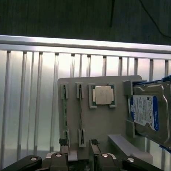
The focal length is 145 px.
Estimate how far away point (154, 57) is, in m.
0.365
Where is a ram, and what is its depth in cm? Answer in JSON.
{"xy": [80, 111], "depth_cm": 34.6}
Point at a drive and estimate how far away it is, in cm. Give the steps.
Location: (149, 113)
Edges: (156, 82), (160, 144)
Size in pixels = √((160 - 156)² + (144 - 82)²) = 62 px
Physical size ≈ 10.2 cm
Depth = focal length × physical size / size in pixels = 145 × 10.2 / 62 = 23.9 cm
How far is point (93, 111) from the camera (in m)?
0.348
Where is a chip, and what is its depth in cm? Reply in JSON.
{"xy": [102, 94], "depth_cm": 33.7}
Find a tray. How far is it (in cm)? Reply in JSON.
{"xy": [101, 125], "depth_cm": 34.8}
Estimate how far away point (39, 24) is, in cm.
117.5
